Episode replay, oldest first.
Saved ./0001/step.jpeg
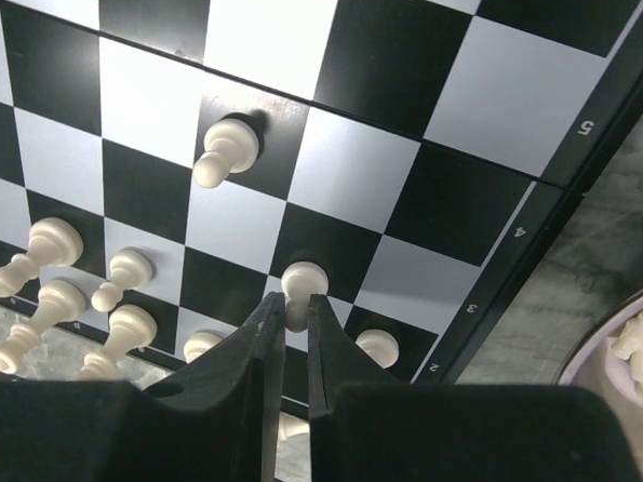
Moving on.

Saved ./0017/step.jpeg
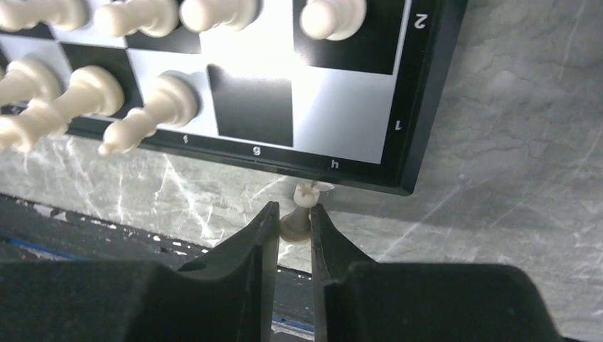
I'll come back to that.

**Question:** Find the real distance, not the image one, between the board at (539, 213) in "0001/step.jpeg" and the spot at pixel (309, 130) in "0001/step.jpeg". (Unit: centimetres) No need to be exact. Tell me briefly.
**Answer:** ~7 centimeters

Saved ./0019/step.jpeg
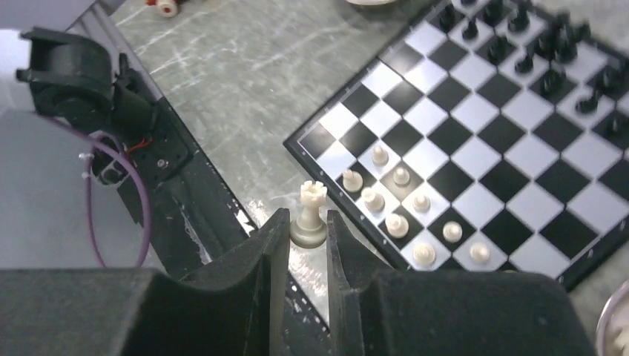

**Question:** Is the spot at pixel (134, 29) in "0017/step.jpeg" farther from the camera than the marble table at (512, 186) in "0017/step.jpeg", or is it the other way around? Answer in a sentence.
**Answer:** That would be the marble table at (512, 186) in "0017/step.jpeg".

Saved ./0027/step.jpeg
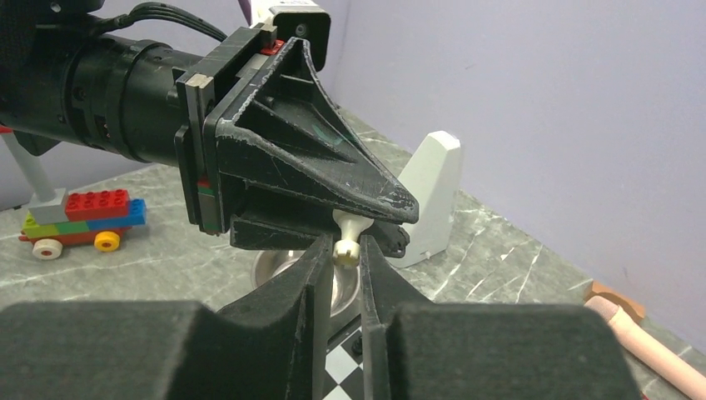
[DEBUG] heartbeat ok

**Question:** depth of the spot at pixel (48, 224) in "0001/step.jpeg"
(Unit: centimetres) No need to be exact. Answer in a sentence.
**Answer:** It's about 17 centimeters away.

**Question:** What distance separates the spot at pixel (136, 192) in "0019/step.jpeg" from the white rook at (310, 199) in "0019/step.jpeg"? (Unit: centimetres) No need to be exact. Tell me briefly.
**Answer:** About 37 centimeters.

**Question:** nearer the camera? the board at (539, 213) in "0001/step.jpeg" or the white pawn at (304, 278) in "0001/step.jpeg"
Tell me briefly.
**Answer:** Closer: the board

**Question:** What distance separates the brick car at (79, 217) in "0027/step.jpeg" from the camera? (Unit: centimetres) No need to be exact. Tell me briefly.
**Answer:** Close to 45 centimeters.

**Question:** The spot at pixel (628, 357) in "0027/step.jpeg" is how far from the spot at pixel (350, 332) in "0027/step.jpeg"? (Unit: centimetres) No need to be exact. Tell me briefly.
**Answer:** Just about 39 centimeters.

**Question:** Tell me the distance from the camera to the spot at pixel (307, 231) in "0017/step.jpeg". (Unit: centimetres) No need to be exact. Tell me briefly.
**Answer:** Roughly 15 centimeters.

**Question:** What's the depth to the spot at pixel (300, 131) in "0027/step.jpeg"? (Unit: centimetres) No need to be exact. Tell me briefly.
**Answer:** Somewhere near 15 centimeters.

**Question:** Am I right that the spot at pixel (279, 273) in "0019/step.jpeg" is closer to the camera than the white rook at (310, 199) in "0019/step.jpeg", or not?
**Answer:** yes

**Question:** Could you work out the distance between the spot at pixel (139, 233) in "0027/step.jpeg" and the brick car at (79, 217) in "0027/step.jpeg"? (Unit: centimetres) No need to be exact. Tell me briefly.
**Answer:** 8 centimeters

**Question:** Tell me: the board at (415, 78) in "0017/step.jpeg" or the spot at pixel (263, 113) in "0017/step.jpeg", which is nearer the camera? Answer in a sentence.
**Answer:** I'd say the board at (415, 78) in "0017/step.jpeg".

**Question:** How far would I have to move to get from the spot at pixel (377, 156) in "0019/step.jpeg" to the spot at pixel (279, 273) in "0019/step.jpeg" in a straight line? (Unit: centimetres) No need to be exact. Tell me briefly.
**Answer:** Roughly 23 centimeters.

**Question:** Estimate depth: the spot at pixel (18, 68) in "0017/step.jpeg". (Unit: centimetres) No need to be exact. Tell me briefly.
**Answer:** Approximately 12 centimeters.

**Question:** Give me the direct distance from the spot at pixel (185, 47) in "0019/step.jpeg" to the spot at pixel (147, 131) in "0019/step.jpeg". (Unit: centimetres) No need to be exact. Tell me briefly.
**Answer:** roughly 14 centimeters

